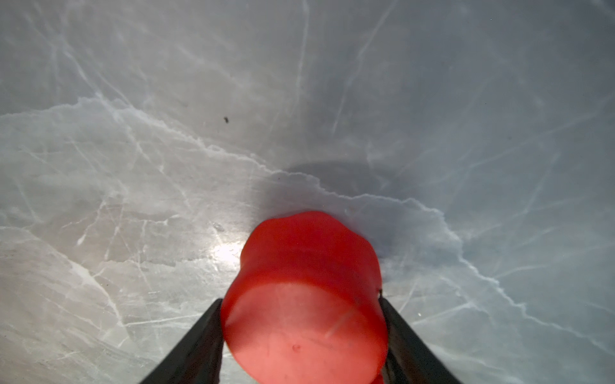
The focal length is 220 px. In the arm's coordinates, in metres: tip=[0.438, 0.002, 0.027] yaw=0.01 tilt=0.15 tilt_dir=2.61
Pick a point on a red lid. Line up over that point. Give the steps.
Red lid: at (309, 299)
Where the gripper would land: (302, 310)
Gap right in the picture ≈ 0.004 m
Gap up in the picture ≈ 0.023 m
Picture right, in the arm's axes = (cos(yaw), sin(yaw)) = (cos(0.01), sin(0.01)) = (1.000, 0.010)
Picture up, in the arm's axes = (-sin(yaw), cos(yaw)) = (-0.010, 1.000)
Move = gap right × picture right + gap up × picture up = 0.004 × (1.000, 0.010) + 0.023 × (-0.010, 1.000) = (0.004, 0.023) m
New position = tip + move = (0.438, 0.002) + (0.004, 0.023) = (0.442, 0.025) m
Distance to move = √(0.004² + 0.023²) = 0.023 m
Lined up before moving (within 0.02 m)? 0.023 ≥ 0.02, so no
